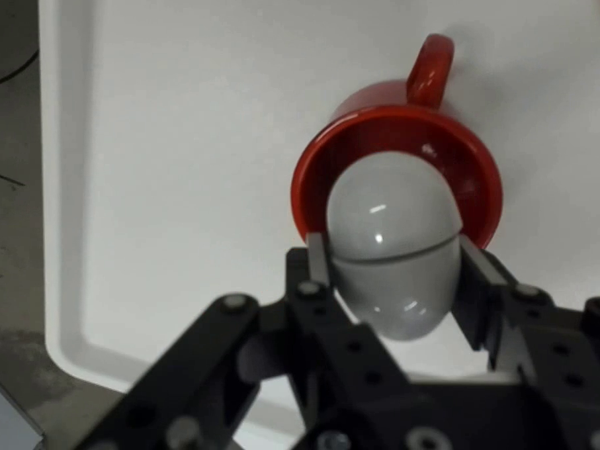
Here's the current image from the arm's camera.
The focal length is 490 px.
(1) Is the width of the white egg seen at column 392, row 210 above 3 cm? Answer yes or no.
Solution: Yes
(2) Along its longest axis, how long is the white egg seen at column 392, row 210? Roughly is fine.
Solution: 6 cm
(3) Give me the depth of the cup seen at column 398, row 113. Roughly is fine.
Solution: 20 cm
